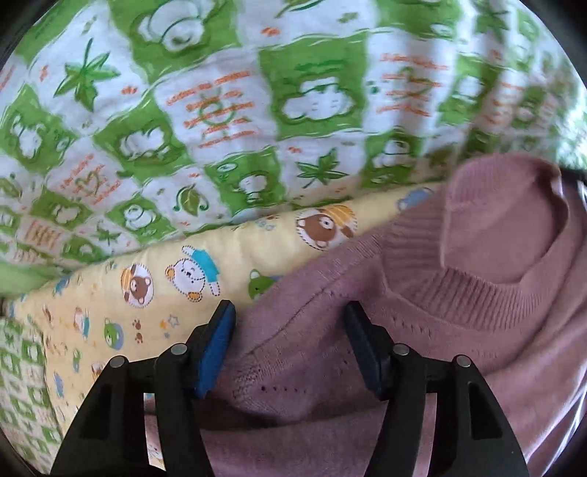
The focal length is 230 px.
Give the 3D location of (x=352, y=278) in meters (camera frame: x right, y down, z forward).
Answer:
(0.028, 0.015, 0.099)

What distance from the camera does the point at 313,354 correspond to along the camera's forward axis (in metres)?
0.096

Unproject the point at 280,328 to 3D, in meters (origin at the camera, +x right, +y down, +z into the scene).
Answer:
(-0.004, 0.035, 0.092)

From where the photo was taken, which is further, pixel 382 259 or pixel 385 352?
pixel 382 259

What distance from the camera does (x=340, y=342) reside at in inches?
4.00

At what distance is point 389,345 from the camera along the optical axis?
0.066 m

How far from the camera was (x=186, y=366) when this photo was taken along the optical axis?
5.9 centimetres

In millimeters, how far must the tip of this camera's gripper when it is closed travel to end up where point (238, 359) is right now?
49

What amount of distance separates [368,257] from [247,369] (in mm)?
75

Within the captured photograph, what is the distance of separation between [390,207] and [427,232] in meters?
0.034

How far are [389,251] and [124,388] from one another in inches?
4.72

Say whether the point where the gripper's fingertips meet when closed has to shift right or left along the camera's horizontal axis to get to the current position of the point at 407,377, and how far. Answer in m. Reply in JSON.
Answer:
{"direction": "right", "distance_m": 0.034}

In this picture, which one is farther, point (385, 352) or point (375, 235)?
point (375, 235)

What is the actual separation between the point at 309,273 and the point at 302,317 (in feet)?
0.066

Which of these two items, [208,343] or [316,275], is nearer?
[208,343]

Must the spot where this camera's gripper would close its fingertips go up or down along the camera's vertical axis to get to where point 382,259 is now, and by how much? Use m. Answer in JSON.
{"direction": "up", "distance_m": 0.028}

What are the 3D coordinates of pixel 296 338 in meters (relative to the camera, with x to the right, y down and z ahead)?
(0.003, 0.040, 0.093)

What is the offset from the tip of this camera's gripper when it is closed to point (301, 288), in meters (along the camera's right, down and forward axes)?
(0.005, -0.016, -0.032)

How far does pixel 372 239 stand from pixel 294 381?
78mm

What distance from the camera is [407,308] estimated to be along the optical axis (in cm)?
10.1

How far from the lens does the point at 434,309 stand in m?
0.096

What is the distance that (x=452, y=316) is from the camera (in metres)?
0.093

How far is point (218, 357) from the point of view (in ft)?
0.247

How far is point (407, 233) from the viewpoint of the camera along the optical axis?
9.7 centimetres
